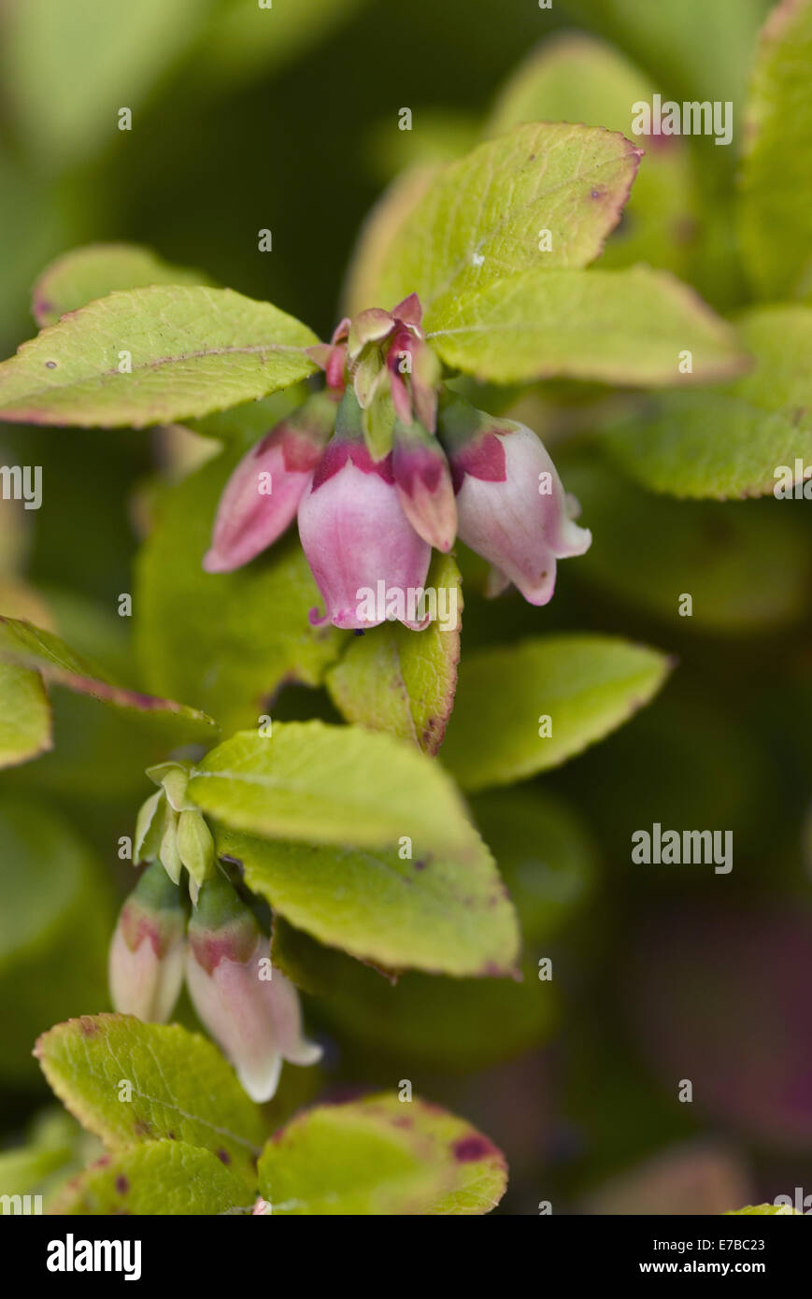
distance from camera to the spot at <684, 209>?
Relative to the camera, the spot at <684, 209> sits at a depth of 16.1 centimeters.
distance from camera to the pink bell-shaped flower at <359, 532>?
Relative to the camera, the pink bell-shaped flower at <359, 532> sits at a depth of 11.9 centimeters.
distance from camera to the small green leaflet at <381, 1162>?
Relative to the camera, the small green leaflet at <381, 1162> sits at a depth of 10.9 centimeters.
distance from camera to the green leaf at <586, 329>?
Relative to the camera, the green leaf at <586, 329> sits at a depth of 11.0 centimeters.
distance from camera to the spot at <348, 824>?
Relative to the camera, the spot at <348, 824> sits at a depth of 10.6 centimeters.
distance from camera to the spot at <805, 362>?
Relative to the camera, the spot at <805, 362> sits at a depth of 14.0 centimeters.
